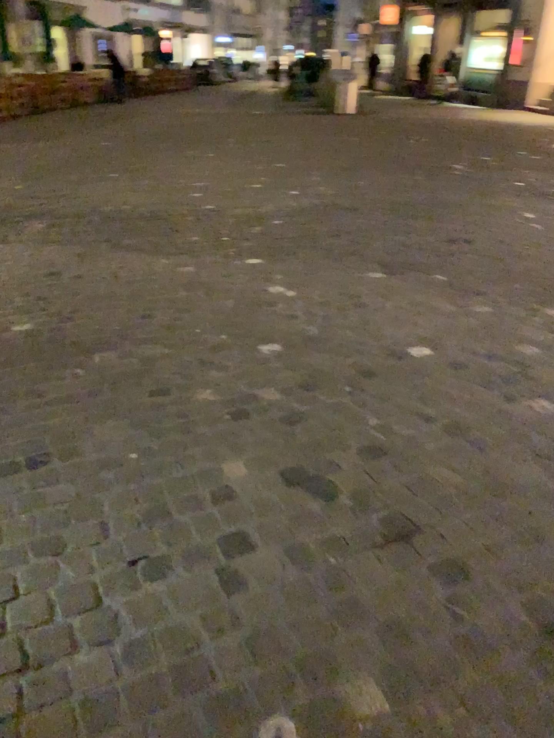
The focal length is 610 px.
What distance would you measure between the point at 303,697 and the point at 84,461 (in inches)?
43.7

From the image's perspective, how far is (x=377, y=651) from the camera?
1412 millimetres

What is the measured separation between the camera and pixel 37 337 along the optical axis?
3.00m

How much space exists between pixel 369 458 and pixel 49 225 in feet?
12.3

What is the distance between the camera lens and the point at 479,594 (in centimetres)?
158

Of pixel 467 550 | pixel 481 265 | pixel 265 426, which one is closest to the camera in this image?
pixel 467 550

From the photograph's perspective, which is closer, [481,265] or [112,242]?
[481,265]

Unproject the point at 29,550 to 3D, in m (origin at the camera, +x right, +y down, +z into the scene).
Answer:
(-0.69, 0.53, 1.70)

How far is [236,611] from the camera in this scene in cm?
151

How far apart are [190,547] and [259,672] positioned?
432mm

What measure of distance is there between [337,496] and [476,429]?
0.67 meters

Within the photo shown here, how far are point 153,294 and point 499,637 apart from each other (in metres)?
2.62

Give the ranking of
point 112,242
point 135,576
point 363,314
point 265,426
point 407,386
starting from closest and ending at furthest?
point 135,576, point 265,426, point 407,386, point 363,314, point 112,242

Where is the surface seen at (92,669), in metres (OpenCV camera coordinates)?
(-0.41, 0.69, 1.37)

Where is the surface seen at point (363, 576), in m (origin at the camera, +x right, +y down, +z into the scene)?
(0.23, 0.57, 1.62)

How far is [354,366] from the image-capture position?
2711mm

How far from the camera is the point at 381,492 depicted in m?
1.94

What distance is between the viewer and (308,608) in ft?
5.00

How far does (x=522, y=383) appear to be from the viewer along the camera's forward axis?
2590 mm

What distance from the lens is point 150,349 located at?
9.42ft

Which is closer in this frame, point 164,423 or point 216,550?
point 216,550

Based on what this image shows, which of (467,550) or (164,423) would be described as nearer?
(467,550)

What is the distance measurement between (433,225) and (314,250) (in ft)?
3.78
